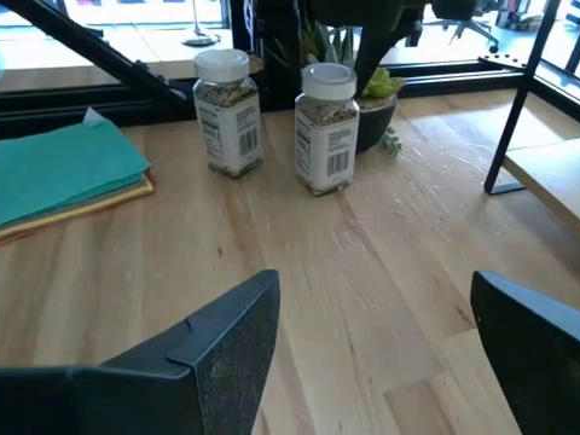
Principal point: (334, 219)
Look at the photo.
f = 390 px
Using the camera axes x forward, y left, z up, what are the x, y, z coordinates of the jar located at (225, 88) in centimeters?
(31.9, 9.4, 10.6)
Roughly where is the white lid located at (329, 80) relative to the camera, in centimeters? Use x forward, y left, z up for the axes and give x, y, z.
(30.0, 0.9, 10.6)
